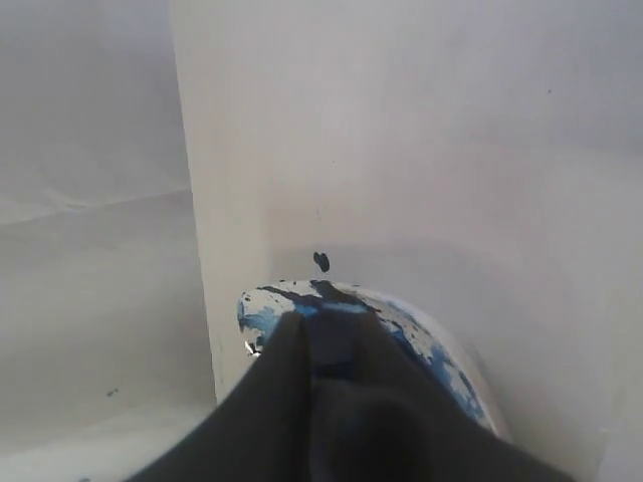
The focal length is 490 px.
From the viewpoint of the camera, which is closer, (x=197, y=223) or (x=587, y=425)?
(x=587, y=425)

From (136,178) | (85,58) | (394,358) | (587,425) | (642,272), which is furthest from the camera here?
(136,178)

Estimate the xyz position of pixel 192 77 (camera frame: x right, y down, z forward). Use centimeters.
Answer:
(-10.3, -11.4, 39.9)

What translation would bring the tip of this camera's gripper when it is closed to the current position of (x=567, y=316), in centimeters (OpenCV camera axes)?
(7.5, -0.3, 3.5)

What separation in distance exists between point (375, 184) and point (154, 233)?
415mm

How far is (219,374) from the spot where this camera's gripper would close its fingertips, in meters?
0.39

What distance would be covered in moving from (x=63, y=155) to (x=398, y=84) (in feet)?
1.41

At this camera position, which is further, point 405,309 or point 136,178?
point 136,178

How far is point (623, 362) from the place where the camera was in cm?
14.3

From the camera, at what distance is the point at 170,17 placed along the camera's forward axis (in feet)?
1.38

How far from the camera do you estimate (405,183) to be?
0.680ft

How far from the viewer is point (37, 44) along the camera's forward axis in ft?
1.59

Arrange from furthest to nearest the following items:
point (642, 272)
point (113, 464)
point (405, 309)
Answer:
point (113, 464), point (405, 309), point (642, 272)

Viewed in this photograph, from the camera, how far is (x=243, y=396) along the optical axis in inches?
3.25

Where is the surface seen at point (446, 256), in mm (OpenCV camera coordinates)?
(49, 15, 194)

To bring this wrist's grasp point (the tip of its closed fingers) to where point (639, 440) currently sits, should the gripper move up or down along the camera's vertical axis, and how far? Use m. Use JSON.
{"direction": "down", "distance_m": 0.030}

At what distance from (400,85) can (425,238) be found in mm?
63

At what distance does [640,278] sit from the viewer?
0.14m

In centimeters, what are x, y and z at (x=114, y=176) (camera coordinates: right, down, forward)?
(-22.5, -4.7, 54.1)

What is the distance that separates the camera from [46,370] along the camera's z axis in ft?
1.78

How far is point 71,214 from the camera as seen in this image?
527 mm

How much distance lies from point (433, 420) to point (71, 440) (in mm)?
624

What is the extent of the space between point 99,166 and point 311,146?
13.94 inches

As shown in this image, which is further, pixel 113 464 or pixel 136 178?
pixel 113 464

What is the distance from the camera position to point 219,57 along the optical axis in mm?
348

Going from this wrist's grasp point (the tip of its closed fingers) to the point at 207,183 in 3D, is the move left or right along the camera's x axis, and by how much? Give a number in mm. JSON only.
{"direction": "left", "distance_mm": 96}
